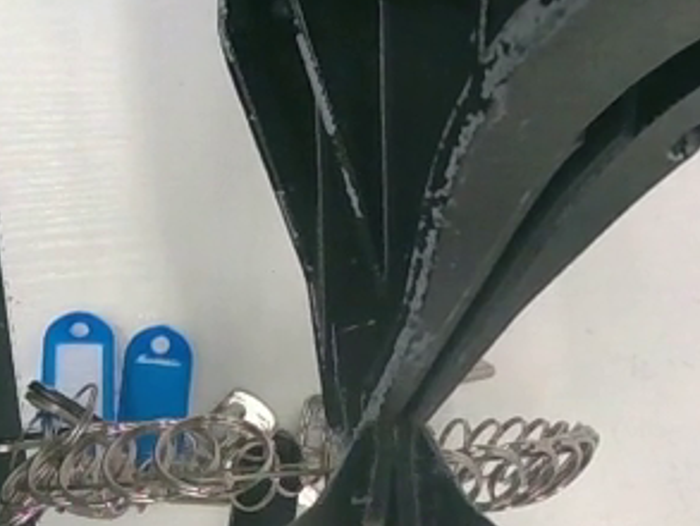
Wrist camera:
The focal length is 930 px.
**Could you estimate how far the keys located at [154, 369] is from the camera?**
30.5 centimetres.

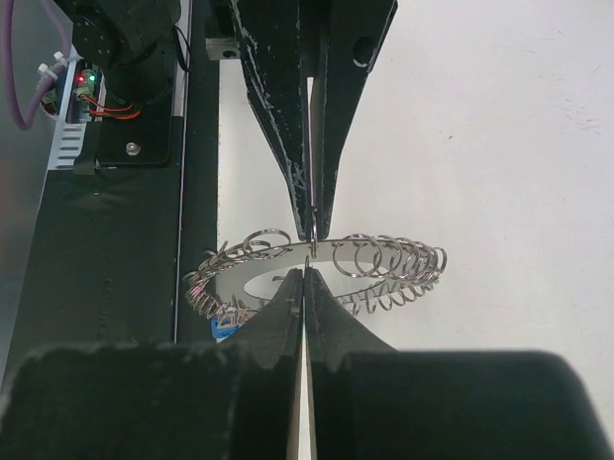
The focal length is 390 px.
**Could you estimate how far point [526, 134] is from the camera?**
47.4 centimetres.

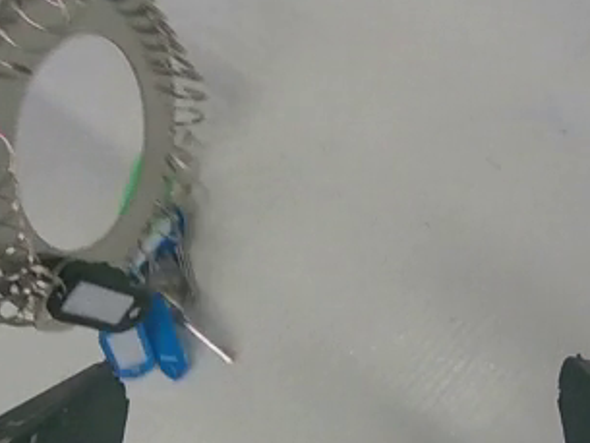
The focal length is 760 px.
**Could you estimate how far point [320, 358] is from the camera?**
37.2 centimetres.

